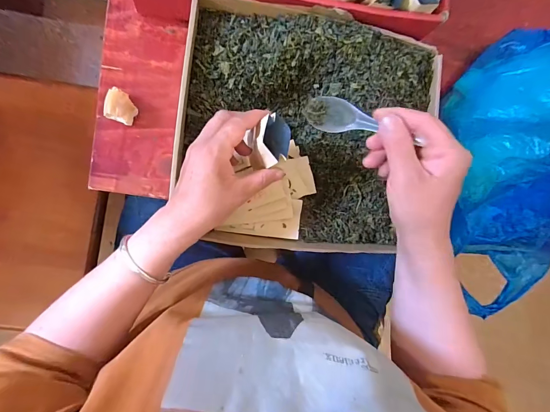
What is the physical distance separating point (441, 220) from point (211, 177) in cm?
21.7

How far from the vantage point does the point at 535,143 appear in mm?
374

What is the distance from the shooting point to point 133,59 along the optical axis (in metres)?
0.409

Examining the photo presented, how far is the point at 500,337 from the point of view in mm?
1669

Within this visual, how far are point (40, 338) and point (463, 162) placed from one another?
1.334 feet

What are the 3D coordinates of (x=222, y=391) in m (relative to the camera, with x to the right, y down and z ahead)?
(-0.039, 0.134, 0.227)

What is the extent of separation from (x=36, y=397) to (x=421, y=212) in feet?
1.149

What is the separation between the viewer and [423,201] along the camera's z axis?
11.32 inches

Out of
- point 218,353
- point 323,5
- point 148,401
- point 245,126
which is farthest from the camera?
point 323,5

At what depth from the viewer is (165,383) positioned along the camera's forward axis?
22.5 cm

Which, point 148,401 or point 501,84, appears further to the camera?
point 501,84

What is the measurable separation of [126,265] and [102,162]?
173mm

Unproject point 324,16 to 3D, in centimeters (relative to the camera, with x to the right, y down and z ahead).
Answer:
(5.9, -23.3, 38.6)

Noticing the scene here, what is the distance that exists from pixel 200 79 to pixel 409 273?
12.69 inches

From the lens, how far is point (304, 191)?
1.383ft

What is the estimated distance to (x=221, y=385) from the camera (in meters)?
0.231

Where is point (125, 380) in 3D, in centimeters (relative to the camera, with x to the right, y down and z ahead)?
(-11.1, 12.9, 22.8)

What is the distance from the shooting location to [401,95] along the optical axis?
0.397 meters

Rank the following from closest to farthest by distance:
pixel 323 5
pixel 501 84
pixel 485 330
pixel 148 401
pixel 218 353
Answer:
pixel 148 401 < pixel 218 353 < pixel 323 5 < pixel 501 84 < pixel 485 330

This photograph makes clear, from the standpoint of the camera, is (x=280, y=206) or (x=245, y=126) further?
(x=280, y=206)

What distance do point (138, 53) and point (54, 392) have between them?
0.389 meters

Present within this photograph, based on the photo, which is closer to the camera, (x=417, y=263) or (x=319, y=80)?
(x=417, y=263)

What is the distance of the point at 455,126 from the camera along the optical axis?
1.444ft
